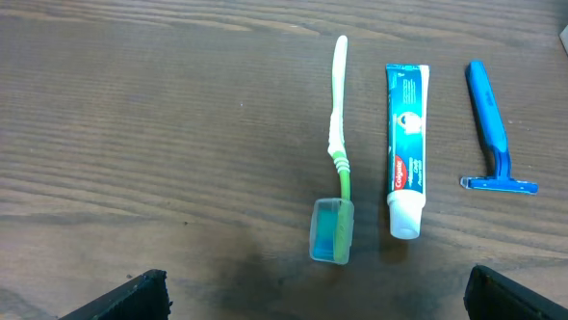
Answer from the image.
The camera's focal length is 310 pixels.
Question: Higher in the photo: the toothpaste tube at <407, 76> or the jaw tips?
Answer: the toothpaste tube at <407, 76>

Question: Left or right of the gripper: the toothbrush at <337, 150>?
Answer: right

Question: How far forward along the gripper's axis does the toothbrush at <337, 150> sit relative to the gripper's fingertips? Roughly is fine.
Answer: 127 mm

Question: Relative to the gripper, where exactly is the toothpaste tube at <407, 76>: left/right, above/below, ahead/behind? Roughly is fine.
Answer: right 73 mm, up 35 mm, forward 171 mm

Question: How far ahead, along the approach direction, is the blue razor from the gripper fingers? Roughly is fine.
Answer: 101 mm

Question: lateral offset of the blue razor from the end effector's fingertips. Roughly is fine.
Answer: right 118 mm

